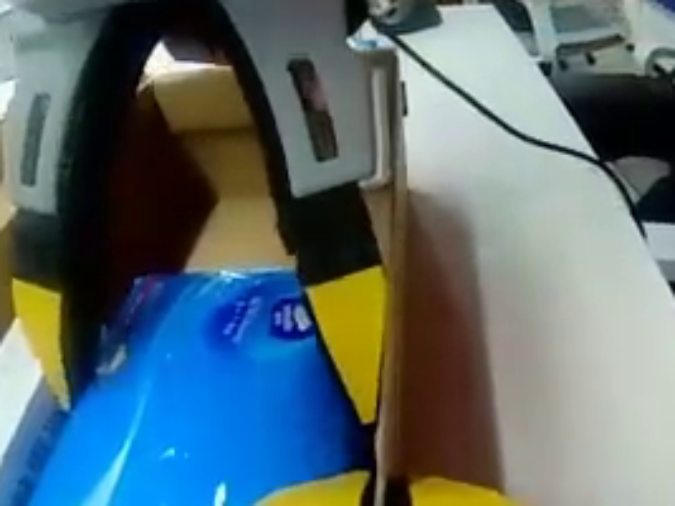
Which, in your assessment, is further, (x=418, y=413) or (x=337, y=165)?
(x=418, y=413)

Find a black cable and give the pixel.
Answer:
[514, 132]

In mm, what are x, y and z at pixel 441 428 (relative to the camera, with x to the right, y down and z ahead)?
(39, 68, 194)

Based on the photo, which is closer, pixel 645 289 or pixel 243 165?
pixel 645 289

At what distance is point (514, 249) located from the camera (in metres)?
0.271

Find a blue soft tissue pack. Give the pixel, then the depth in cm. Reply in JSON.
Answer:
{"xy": [173, 454], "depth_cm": 13.1}

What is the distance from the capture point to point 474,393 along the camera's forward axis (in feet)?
0.672

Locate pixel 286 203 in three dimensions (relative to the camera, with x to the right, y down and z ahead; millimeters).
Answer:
(-12, -12, 128)

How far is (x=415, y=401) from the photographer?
0.675 ft

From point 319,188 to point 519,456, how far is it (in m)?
0.126

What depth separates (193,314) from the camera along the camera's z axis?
17.1cm

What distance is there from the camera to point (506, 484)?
0.171 m

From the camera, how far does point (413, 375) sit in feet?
0.710

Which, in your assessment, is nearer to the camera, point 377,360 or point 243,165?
point 377,360

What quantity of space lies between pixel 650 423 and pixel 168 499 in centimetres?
17.5

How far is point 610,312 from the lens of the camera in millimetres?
225

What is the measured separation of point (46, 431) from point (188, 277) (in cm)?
7.5

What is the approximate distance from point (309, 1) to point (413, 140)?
0.887 feet

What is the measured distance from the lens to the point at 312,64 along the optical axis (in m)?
0.123
